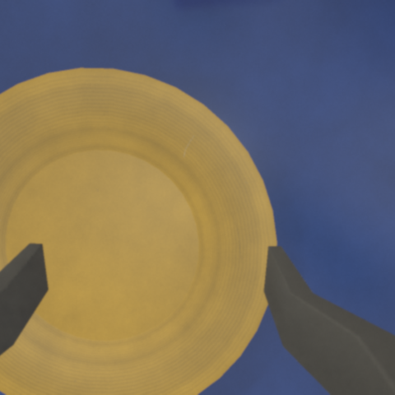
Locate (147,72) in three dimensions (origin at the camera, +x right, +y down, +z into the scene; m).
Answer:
(-0.029, -0.072, 0.209)

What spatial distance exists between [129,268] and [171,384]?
72mm

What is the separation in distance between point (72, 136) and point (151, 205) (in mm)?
60

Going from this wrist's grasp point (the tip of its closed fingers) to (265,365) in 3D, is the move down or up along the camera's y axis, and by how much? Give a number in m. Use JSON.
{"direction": "down", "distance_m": 0.078}

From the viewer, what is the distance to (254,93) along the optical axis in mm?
210

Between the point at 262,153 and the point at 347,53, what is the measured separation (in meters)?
0.074

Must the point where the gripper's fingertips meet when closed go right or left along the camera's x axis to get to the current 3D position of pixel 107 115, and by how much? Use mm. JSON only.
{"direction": "left", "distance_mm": 35}

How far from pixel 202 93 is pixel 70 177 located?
0.091 m

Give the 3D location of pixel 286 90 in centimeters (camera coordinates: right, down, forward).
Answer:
(5.1, -6.2, 21.0)

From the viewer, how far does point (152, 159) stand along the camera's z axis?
20.8 centimetres

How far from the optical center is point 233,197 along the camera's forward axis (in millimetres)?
202

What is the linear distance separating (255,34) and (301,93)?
0.043 metres

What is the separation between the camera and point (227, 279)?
208mm

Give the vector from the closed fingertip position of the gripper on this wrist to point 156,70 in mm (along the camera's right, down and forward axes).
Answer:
(-9, -99, 79)

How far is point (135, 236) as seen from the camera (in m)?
0.213

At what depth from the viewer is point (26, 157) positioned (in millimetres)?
205

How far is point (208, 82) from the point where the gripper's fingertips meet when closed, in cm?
12.3

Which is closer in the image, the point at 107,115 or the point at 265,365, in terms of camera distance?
the point at 107,115

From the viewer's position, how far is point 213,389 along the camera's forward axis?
0.740 feet

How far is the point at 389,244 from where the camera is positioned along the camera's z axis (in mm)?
218

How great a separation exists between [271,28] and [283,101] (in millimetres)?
42

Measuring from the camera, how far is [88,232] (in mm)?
213

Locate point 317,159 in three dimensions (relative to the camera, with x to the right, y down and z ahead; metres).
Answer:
(0.070, -0.022, 0.213)
